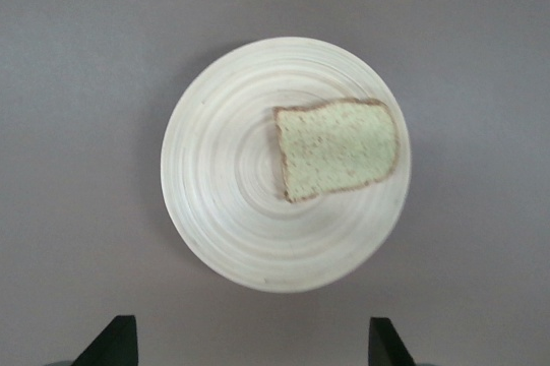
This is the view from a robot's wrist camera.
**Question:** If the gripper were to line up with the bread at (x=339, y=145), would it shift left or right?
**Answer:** For the bread at (x=339, y=145), it's right.

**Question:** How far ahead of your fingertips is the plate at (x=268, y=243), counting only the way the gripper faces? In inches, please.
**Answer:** Roughly 13.3 in.

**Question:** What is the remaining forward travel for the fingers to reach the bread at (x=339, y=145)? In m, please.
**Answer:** 0.321 m or so.

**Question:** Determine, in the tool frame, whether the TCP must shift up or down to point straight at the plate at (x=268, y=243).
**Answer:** Move the gripper down.

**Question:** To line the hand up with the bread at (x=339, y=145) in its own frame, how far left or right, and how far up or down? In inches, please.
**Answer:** Move the gripper 3.3 in to the right and 3.5 in up.

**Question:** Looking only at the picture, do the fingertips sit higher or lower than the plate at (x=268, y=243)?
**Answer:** The fingertips are lower in the picture.

